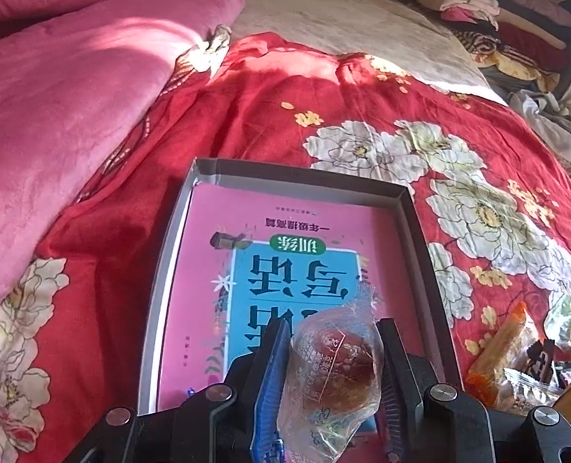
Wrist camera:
<question>How far into the scene is the spot at pixel (58, 177), counting from the camera? A rough figure will do. Tell me briefly.</question>
<answer>About 27 cm.</answer>
<question>Depth reading at the spot at pixel (155, 146)? A rough figure will do. Answer in a sentence.</question>
<answer>That's 36 cm.</answer>
<question>Between the spot at pixel (352, 90) and the spot at pixel (508, 269), which is nearer the lens? Answer in a sentence.</question>
<answer>I'd say the spot at pixel (508, 269).</answer>
<question>If I drew a straight line from the spot at pixel (352, 90) to the spot at pixel (58, 177), how long would it be? A rough figure will do. Answer in a sentence.</question>
<answer>I get 47 cm.</answer>
<question>distance from camera to the spot at pixel (170, 328)? A rough figure will do. Answer in a sentence.</question>
<answer>It's 24 cm away.</answer>
